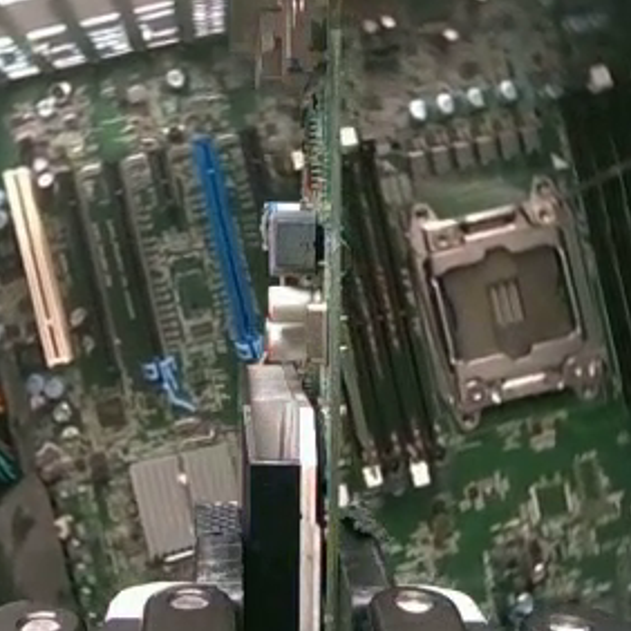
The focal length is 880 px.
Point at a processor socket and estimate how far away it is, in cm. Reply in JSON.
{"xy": [511, 316], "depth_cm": 39.3}
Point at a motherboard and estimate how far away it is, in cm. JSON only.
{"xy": [542, 441], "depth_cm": 39.5}
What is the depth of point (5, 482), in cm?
36.0
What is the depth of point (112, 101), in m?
0.391
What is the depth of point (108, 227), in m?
0.389
